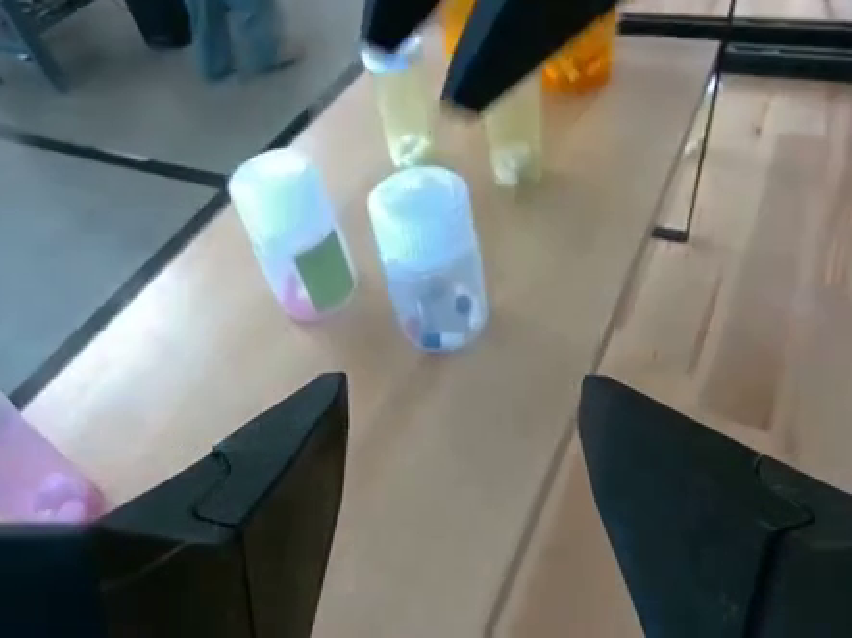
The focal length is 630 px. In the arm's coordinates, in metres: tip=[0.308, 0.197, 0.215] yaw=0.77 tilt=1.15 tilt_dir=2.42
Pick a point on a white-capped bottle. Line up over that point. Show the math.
White-capped bottle: pixel (281, 198)
Where the gripper would land: (517, 591)
Gap right in the picture ≈ -0.060 m
Gap up in the picture ≈ 0.107 m
Picture right, in the arm's axes = (cos(yaw), sin(yaw)) = (cos(0.77), sin(0.77)) = (0.718, 0.696)
Picture up, in the arm's axes = (-sin(yaw), cos(yaw)) = (-0.696, 0.718)
Move = gap right × picture right + gap up × picture up = -0.060 × (0.718, 0.696) + 0.107 × (-0.696, 0.718) = (-0.118, 0.035) m
Goal = tip + move = (0.308, 0.197) + (-0.118, 0.035) = (0.190, 0.232) m
Distance to move = √((-0.118)² + 0.035²) = 0.123 m
Already lined up (within 0.02 m)? 0.123 ≥ 0.02, so no
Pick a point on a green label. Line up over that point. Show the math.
Green label: pixel (324, 266)
Where the gripper would land: (517, 591)
Gap right in the picture ≈ -0.056 m
Gap up in the picture ≈ 0.109 m
Picture right, in the arm's axes = (cos(yaw), sin(yaw)) = (cos(0.77), sin(0.77)) = (0.718, 0.696)
Picture up, in the arm's axes = (-sin(yaw), cos(yaw)) = (-0.696, 0.718)
Move = gap right × picture right + gap up × picture up = -0.056 × (0.718, 0.696) + 0.109 × (-0.696, 0.718) = (-0.116, 0.039) m
Goal = tip + move = (0.308, 0.197) + (-0.116, 0.039) = (0.192, 0.236) m
Distance to move = √((-0.116)² + 0.039²) = 0.122 m
Already lined up (within 0.02 m)? 0.122 ≥ 0.02, so no
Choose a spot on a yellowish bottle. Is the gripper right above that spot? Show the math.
Yellowish bottle: pixel (516, 112)
Where the gripper would land: (517, 591)
Gap right in the picture ≈ 0.023 m
Gap up in the picture ≈ 0.174 m
Picture right, in the arm's axes = (cos(yaw), sin(yaw)) = (cos(0.77), sin(0.77)) = (0.718, 0.696)
Picture up, in the arm's axes = (-sin(yaw), cos(yaw)) = (-0.696, 0.718)
Move = gap right × picture right + gap up × picture up = 0.023 × (0.718, 0.696) + 0.174 × (-0.696, 0.718) = (-0.105, 0.141) m
Goal = tip + move = (0.308, 0.197) + (-0.105, 0.141) = (0.203, 0.338) m
Distance to move = √((-0.105)² + 0.141²) = 0.176 m
Lined up (within 0.02 m)? 0.176 ≥ 0.02, so no
